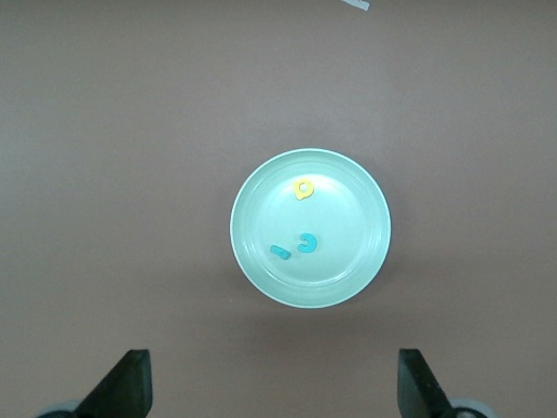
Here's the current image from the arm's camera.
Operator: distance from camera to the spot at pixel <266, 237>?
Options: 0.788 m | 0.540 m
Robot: 0.540 m
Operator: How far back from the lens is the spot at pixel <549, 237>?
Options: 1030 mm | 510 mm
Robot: 510 mm
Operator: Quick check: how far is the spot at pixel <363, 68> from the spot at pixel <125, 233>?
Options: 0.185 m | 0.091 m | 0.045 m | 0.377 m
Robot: 0.377 m
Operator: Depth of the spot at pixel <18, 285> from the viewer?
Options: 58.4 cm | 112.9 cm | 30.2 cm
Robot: 58.4 cm
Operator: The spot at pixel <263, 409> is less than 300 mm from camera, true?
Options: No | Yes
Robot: No
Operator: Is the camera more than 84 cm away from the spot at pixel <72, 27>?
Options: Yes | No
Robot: No
